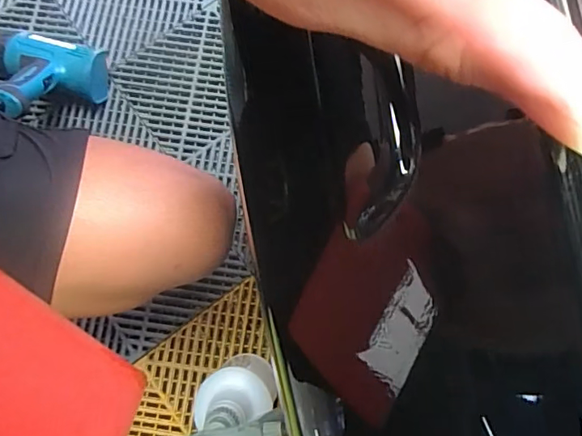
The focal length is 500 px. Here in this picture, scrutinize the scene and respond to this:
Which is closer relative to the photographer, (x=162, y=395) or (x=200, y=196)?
(x=200, y=196)

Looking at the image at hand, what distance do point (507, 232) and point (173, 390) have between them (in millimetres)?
589

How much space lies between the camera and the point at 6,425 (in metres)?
0.120

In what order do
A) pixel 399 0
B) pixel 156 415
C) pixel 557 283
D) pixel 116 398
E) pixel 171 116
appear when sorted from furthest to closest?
1. pixel 171 116
2. pixel 156 415
3. pixel 557 283
4. pixel 116 398
5. pixel 399 0

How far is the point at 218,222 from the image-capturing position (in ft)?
1.468

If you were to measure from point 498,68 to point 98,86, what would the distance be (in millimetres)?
746

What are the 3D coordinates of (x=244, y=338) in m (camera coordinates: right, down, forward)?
(-0.066, 0.170, 0.712)

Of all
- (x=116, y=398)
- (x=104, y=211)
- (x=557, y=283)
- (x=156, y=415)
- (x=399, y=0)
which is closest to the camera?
(x=399, y=0)

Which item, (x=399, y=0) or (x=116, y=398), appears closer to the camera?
(x=399, y=0)

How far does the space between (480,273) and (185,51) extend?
677 millimetres

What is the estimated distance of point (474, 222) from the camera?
23.0 cm

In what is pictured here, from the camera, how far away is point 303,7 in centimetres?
10.0

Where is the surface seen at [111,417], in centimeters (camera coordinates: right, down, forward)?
(-5.2, 5.8, 14.8)

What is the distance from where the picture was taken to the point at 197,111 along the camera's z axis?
30.15 inches

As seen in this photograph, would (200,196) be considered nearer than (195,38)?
Yes

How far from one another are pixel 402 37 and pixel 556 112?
31 mm

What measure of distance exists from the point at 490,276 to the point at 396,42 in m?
0.160

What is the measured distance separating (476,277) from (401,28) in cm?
16.3

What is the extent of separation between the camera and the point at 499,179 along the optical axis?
227 mm

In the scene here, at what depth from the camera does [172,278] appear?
443 millimetres

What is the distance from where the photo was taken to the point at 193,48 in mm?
782

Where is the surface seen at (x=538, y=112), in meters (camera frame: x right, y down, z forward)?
(0.044, -0.019, 0.086)

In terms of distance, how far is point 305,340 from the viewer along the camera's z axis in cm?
20.2
